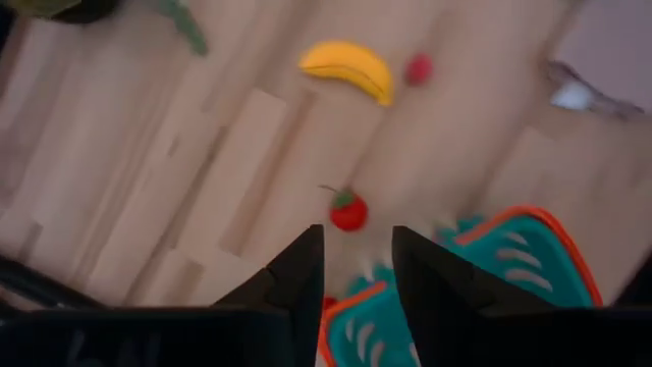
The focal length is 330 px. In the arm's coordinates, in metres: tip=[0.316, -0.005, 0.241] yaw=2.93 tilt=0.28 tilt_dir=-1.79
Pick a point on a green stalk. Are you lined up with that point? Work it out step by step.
Green stalk: at (343, 199)
Going straight down, the gripper lands at: (338, 188)
Error right in the picture ≈ 0.006 m
Error up in the picture ≈ -0.009 m
Picture right, in the arm's axes = (cos(yaw), sin(yaw)) = (cos(2.93), sin(2.93)) = (-0.978, 0.210)
Picture up, in the arm's axes = (-sin(yaw), cos(yaw)) = (-0.210, -0.978)
Move = error right × picture right + error up × picture up = 0.006 × (-0.978, 0.210) + (-0.009) × (-0.210, -0.978) = (-0.004, 0.010) m
Target = tip + move = (0.316, -0.005) + (-0.004, 0.010) = (0.312, 0.005) m
Distance to move = √((-0.004)² + 0.010²) = 0.011 m
Lined up (within 0.02 m)? 0.011 < 0.02, so yes
